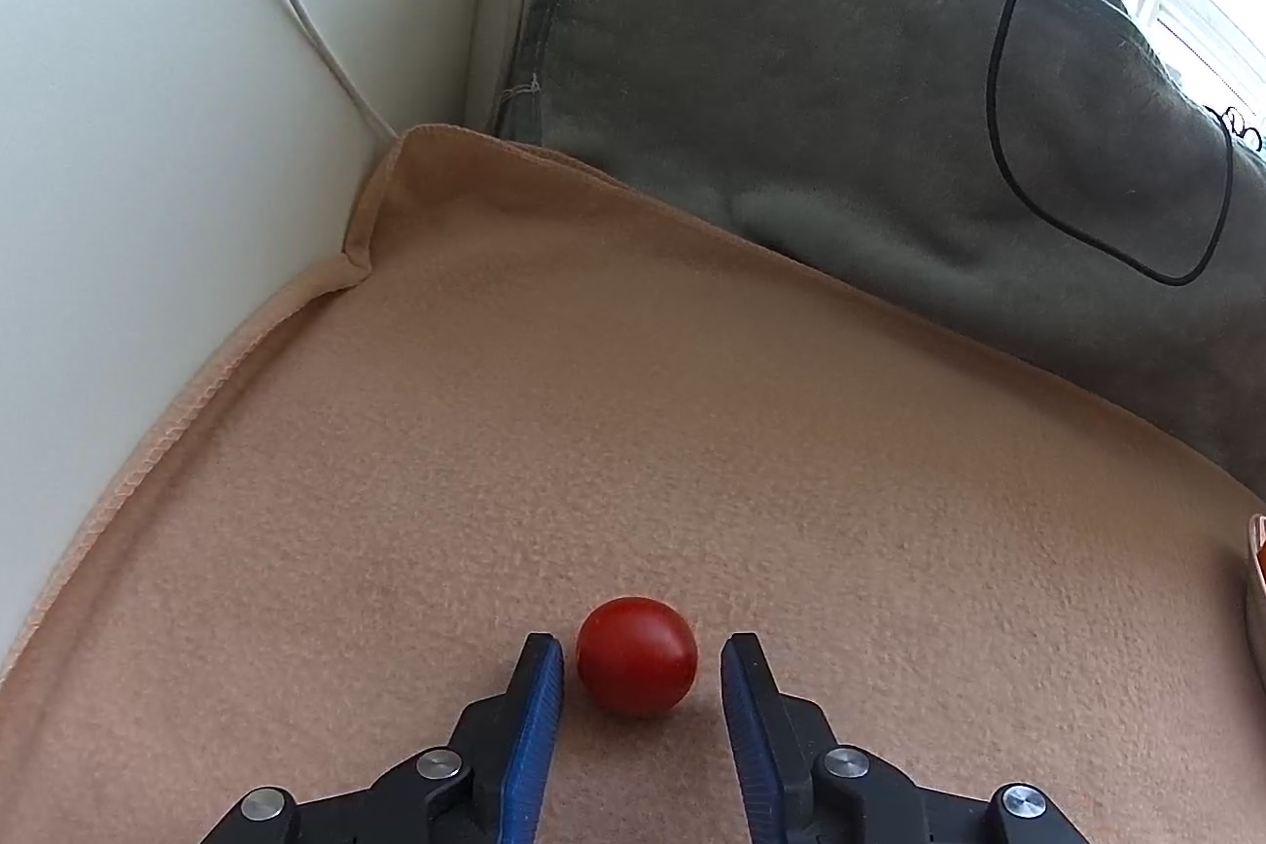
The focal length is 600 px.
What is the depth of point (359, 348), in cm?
17.0
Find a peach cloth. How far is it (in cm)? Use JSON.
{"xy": [559, 396], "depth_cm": 17.7}
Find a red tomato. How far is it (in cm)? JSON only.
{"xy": [635, 642], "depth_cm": 11.5}
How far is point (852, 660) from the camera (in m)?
0.142
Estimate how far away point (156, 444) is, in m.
0.120
